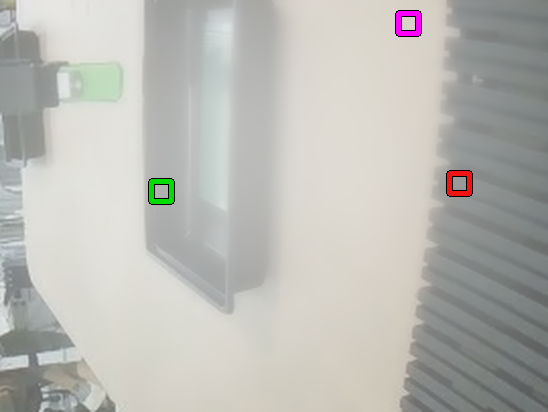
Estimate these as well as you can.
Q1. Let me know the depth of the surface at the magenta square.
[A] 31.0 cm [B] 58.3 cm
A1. [A] 31.0 cm

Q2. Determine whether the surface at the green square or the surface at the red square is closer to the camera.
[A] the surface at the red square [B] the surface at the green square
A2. [A] the surface at the red square

